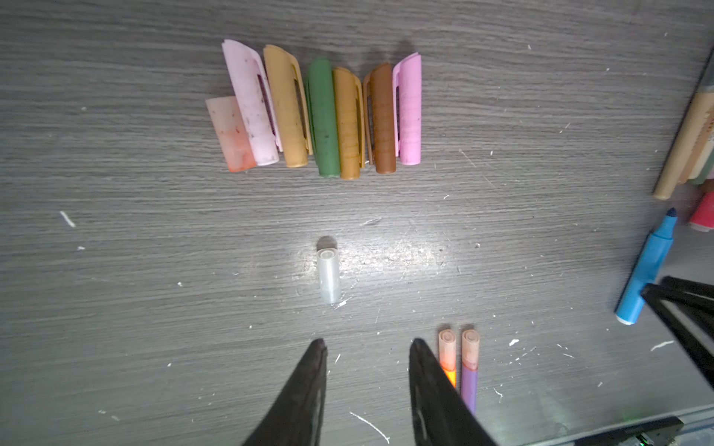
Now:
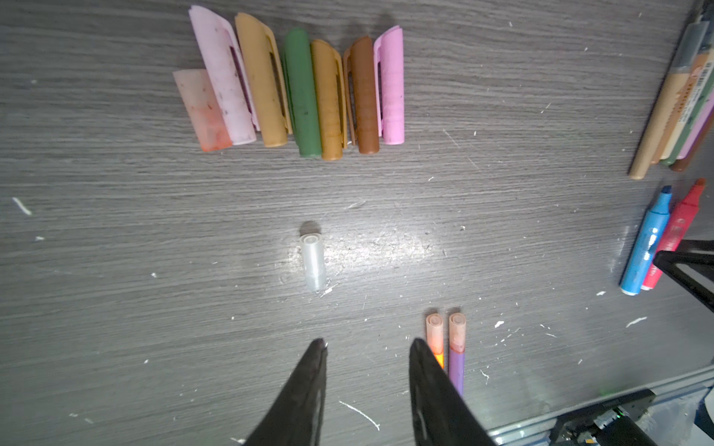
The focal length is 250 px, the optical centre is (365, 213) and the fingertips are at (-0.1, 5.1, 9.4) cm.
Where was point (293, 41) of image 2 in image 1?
[316, 69]
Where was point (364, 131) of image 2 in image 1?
[381, 152]
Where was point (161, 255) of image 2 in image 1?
[187, 266]
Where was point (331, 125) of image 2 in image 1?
[349, 146]
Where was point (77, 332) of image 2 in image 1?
[109, 335]
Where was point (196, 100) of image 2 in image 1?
[225, 125]
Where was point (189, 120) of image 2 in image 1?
[217, 142]
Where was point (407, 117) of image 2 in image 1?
[423, 138]
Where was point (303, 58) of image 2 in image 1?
[325, 85]
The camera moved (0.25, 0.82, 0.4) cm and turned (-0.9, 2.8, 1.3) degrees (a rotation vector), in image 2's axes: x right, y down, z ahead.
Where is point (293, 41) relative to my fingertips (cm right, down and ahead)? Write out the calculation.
Same point in image 1: (316, 69)
Lens distortion: small
Without the rotation = (316, 69) rotated by (0.9, -2.8, -1.3) degrees = (299, 63)
Shift in y = 63 - 41 = 22 px
Pixels from centre = 63 - 213 = -150 px
Depth = (focal length · move down - pixels from centre · move ahead) / shift = (250 · 0.82 - (-150) · 0.4) / 22 = (205 - (-60)) / 22 = 265 / 22 = 12.0 cm
Right of the camera ≈ -3.5 cm
Down from the camera ≈ -7.7 cm
From the fingertips = (right, down, depth) - fingertips = (-3.5, -7.7, 12.0) - (-0.1, 5.1, 9.4) = (-3.4, -12.8, 2.6) cm
Would the fingertips close on that exact spot? no
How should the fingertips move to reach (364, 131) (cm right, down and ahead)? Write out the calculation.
Same point in image 1: (381, 152)
Lens distortion: small, but non-square pixels can throw off triangulation
Depth ≈ 14.9 cm
Right of the camera ≈ -0.1 cm
Down from the camera ≈ -4.6 cm
From the fingertips = (right, down, depth) - fingertips = (-0.1, -4.6, 14.9) - (-0.1, 5.1, 9.4) = (0.0, -9.7, 5.5) cm
Would the fingertips close on that exact spot? no
